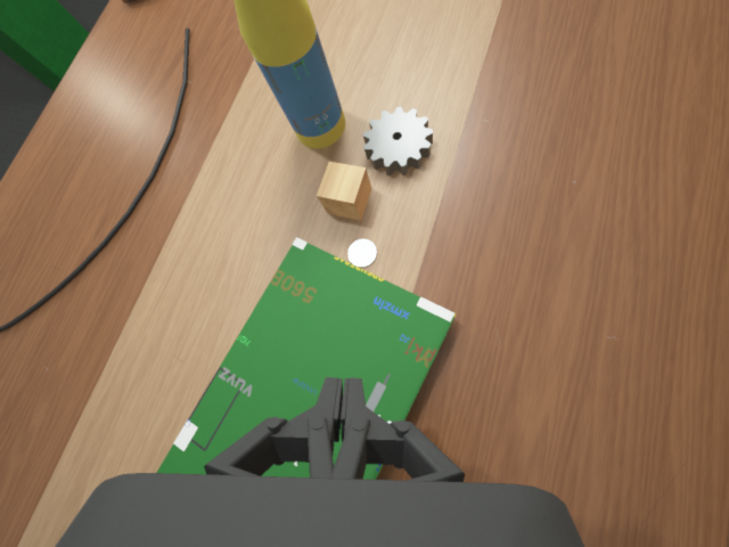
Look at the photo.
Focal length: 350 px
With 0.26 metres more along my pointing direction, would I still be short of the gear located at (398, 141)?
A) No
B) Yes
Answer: A
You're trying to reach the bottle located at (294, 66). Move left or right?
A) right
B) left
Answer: B
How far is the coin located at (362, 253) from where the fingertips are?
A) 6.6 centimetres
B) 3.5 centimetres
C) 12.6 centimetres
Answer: C
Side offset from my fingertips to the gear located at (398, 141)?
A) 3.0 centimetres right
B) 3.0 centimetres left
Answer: A
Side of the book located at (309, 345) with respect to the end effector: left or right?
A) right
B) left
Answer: B
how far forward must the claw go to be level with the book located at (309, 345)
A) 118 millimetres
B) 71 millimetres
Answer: B
